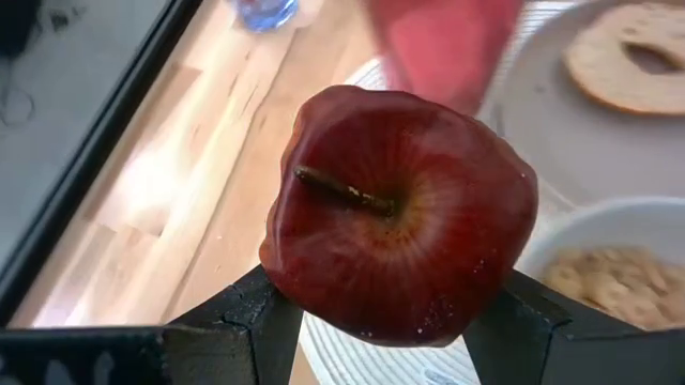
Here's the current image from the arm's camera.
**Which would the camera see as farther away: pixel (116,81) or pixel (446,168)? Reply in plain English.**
Between pixel (116,81) and pixel (446,168), the greater distance from the camera belongs to pixel (116,81).

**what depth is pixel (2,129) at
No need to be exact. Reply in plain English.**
In this image, the depth of pixel (2,129) is roughly 162 centimeters.

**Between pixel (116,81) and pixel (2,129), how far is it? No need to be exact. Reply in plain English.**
distance from pixel (2,129) to pixel (116,81) is roughly 189 centimeters

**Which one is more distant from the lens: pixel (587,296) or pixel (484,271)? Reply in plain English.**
Ranking pixel (587,296) and pixel (484,271) by depth, the farther comes out as pixel (587,296).

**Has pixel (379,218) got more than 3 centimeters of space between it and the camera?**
Yes.

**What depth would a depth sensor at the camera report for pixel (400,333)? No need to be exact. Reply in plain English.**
From the lens, pixel (400,333) is about 7 centimeters away.

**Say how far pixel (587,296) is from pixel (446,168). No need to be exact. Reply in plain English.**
As the crow flies, pixel (587,296) to pixel (446,168) is 17 centimeters.

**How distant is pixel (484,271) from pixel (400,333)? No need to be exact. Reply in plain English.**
From pixel (400,333) to pixel (484,271) it is 2 centimeters.

